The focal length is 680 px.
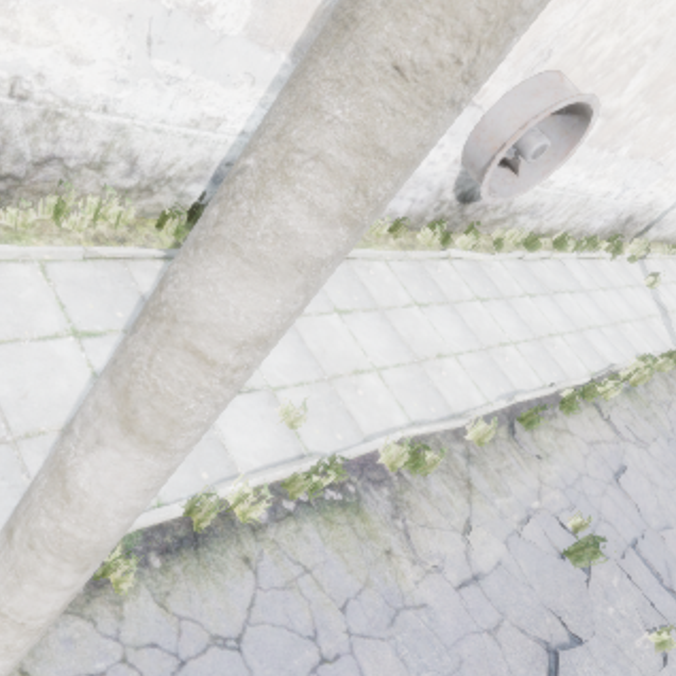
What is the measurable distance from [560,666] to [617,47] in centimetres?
939

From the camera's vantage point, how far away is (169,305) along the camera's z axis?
6.64 ft

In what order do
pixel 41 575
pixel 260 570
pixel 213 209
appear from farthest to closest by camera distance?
pixel 260 570
pixel 41 575
pixel 213 209

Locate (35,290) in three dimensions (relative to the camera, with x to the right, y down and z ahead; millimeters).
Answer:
(-3032, -464, 6573)

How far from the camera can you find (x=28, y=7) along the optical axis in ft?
18.1

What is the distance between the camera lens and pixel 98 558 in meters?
2.83

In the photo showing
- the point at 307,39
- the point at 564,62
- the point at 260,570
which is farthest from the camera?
the point at 564,62

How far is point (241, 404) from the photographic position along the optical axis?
23.5 ft

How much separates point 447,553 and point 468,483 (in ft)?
4.41

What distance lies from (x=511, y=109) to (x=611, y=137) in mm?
4720

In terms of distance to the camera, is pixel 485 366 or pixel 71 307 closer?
pixel 71 307

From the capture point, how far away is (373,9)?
1488mm

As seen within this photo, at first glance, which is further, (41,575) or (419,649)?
(419,649)

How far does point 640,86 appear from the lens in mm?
13202

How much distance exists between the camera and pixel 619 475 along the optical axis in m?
11.4

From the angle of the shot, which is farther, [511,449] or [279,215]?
[511,449]

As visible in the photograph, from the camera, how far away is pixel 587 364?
13670 mm

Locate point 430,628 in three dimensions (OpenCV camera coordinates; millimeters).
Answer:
(907, 2943, 6816)

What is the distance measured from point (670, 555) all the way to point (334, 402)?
6.20 m

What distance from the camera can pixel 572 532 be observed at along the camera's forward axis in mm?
9445

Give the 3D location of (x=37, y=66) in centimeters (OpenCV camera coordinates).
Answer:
(-269, -239, 596)

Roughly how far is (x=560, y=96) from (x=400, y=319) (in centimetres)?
406

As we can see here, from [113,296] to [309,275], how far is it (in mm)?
5804
